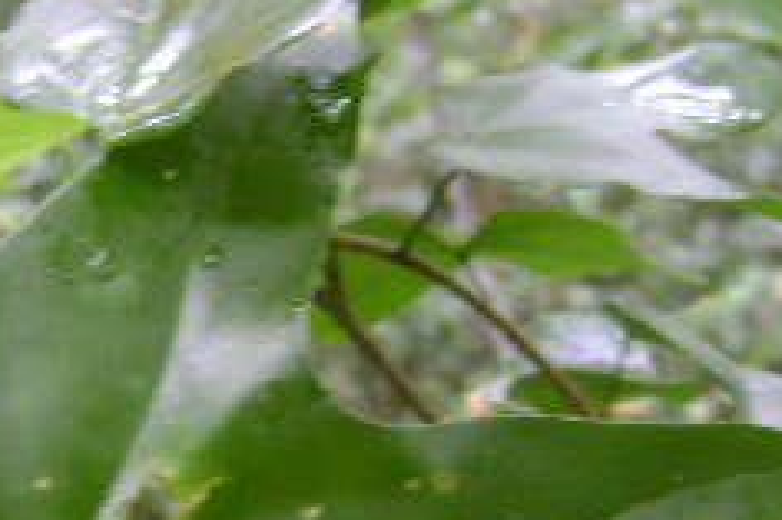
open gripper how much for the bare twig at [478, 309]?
0.2 centimeters.
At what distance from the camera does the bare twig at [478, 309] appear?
29.6 centimeters.
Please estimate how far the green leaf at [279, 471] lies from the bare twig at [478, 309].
5.6 centimeters.
